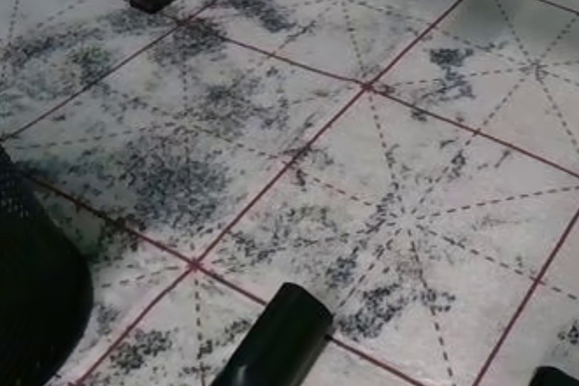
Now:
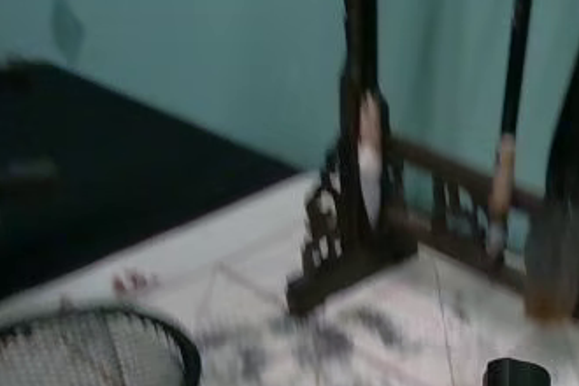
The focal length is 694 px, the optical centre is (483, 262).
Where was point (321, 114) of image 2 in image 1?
out of view
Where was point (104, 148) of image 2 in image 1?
out of view
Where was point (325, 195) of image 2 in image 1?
out of view
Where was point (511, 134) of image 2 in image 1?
out of view
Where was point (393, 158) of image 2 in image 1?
out of view
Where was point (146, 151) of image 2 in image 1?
out of view
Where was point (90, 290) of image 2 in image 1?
out of view
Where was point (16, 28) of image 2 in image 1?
out of view
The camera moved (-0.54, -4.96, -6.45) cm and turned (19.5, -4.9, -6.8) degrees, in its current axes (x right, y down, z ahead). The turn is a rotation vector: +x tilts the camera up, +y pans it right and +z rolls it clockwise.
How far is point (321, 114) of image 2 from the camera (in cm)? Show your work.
In image 1: out of view, so can't triangulate
Depth by eye ≈ 55.0 cm
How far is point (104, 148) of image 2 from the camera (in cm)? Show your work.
In image 1: out of view, so can't triangulate
Depth by eye ≈ 57.7 cm
